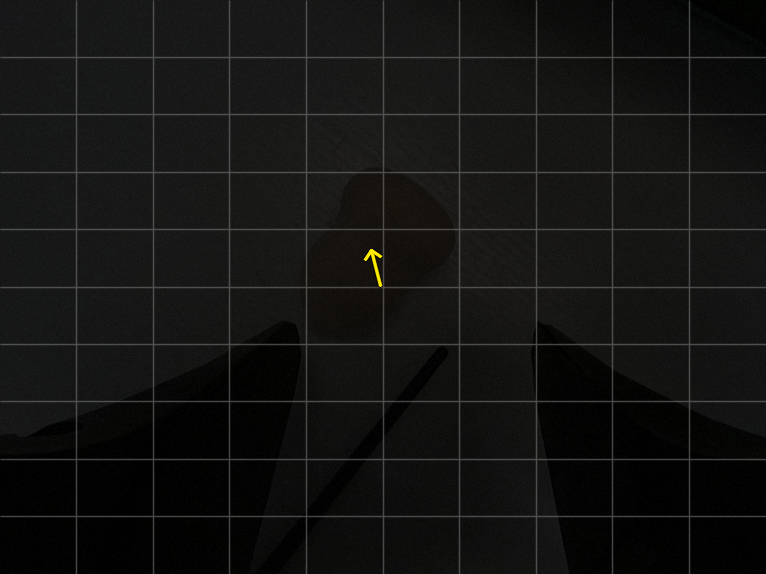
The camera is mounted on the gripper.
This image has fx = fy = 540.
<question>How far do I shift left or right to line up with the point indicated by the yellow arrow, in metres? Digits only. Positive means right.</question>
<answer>-0.013</answer>
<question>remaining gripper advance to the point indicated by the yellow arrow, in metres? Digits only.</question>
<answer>0.025</answer>
